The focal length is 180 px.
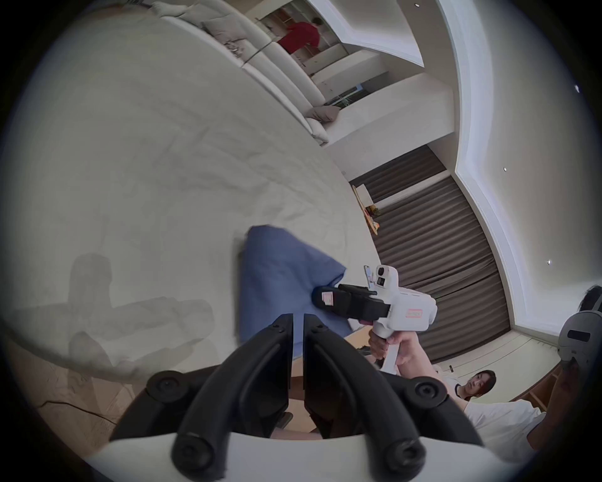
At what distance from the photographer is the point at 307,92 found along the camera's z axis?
1.800 m

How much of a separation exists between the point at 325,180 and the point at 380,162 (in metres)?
2.056

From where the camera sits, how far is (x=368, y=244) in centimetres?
105.4

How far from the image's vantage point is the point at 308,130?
1.780m

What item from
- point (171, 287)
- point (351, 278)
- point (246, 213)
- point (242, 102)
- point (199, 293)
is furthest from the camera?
point (351, 278)

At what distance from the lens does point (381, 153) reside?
84.01 inches

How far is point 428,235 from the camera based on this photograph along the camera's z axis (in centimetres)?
284.2

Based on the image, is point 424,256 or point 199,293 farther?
point 424,256

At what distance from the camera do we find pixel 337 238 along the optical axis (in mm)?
589

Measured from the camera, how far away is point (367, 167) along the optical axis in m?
2.354

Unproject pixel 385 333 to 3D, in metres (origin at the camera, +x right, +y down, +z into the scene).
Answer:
(0.145, 0.159, 0.258)

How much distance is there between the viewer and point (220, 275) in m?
0.189

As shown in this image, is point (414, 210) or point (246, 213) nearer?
point (246, 213)

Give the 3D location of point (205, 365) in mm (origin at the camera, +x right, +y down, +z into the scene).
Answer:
(-93, 120, 128)

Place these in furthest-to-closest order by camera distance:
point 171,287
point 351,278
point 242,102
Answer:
point 351,278 > point 242,102 > point 171,287

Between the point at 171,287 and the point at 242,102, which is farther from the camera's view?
the point at 242,102

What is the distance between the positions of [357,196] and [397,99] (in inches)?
55.95

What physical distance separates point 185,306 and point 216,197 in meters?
0.148

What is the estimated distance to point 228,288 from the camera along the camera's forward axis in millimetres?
191

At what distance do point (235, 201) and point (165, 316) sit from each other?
0.186 m

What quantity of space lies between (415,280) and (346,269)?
3060 millimetres

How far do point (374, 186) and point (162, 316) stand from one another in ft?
13.808

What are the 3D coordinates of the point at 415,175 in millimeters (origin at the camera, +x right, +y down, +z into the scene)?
(2456, -1415, 3146)
